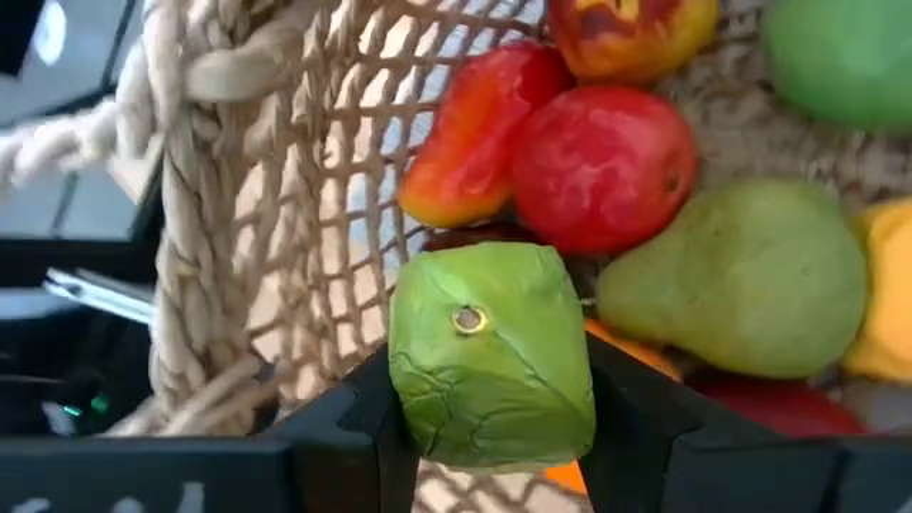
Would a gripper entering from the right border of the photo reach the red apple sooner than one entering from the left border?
yes
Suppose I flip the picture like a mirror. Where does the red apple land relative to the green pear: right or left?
right
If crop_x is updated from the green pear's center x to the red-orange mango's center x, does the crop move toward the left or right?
left
